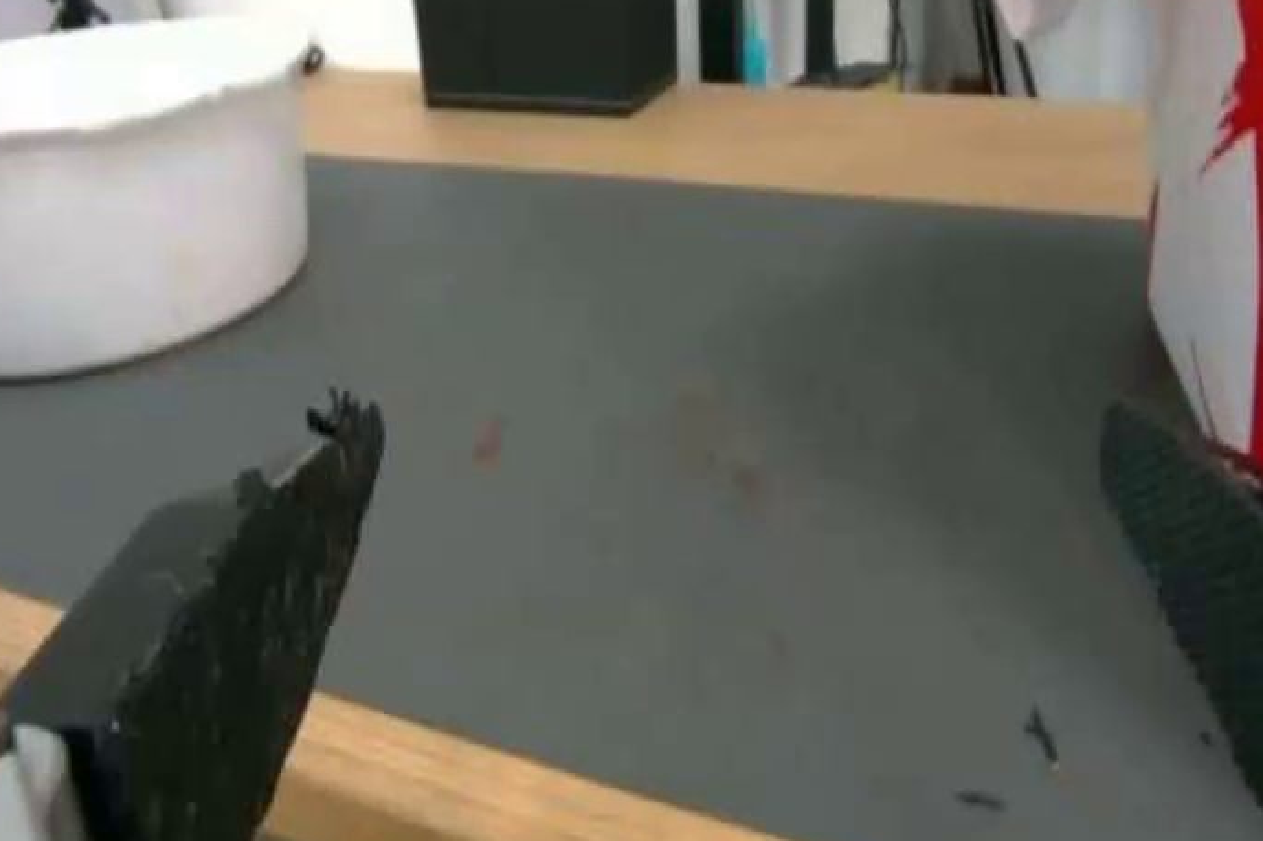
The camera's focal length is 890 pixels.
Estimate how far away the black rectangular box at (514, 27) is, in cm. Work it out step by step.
Physical size ≈ 22.4 cm
Endpoints: (418, 29), (675, 26)
Size in the image = sqrt((675 - 418)^2 + (29 - 26)^2) = 257 px
Depth = focal length * physical size / size in the image = 890 * 22.4 / 257 = 77.6 cm
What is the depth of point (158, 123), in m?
0.381
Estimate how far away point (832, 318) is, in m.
0.434
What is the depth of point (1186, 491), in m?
0.108
